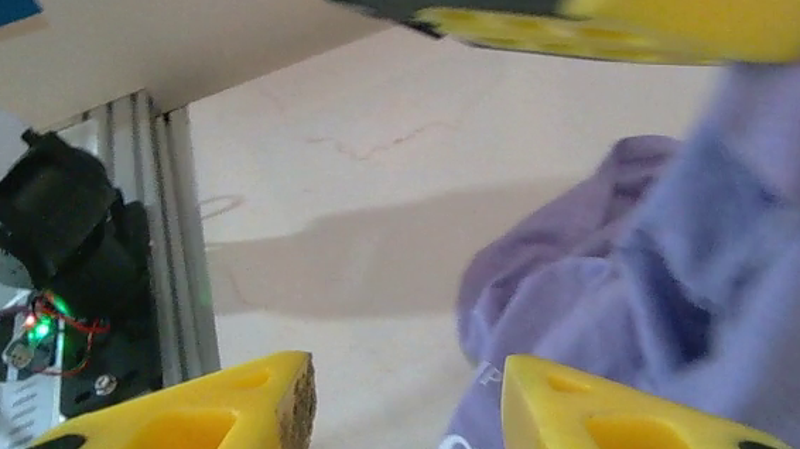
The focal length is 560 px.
> How far is the cloth at pixel (594,268) from where the fingertips are? Roughly is fine.
Around 259 mm, I'd say.
